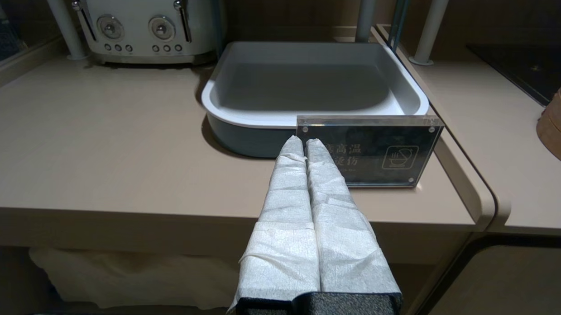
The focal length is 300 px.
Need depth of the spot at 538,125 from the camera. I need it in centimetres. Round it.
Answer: 45cm from the camera.
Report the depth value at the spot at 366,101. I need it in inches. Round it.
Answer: It's about 20in away.
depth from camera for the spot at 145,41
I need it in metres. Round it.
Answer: Looks like 0.58m.
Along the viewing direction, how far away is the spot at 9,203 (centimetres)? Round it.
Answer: Approximately 33cm.
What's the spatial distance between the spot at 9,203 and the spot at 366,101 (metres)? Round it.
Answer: About 0.51m.
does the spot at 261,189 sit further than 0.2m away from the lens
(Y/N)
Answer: Y.
